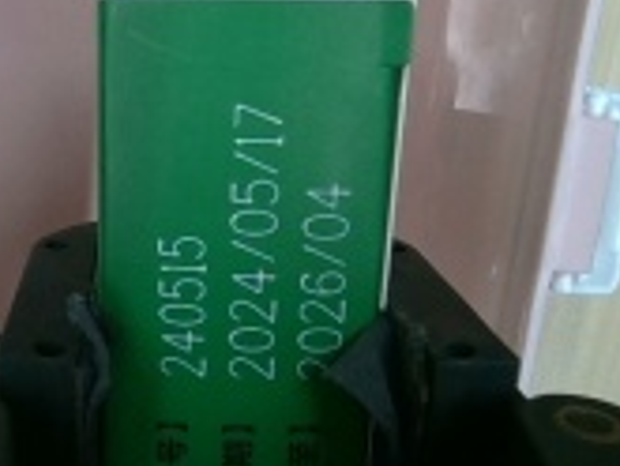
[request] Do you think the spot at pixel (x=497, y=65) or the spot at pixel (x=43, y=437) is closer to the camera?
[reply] spot at pixel (x=43, y=437)
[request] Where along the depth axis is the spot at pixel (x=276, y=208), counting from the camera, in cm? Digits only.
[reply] 8.4
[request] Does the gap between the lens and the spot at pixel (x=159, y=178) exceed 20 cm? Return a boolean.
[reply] False
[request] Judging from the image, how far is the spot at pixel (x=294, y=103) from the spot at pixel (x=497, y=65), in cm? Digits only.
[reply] 23.4
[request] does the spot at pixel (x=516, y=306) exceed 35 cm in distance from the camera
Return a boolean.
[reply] False
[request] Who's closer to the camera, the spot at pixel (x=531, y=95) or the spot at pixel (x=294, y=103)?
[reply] spot at pixel (x=294, y=103)
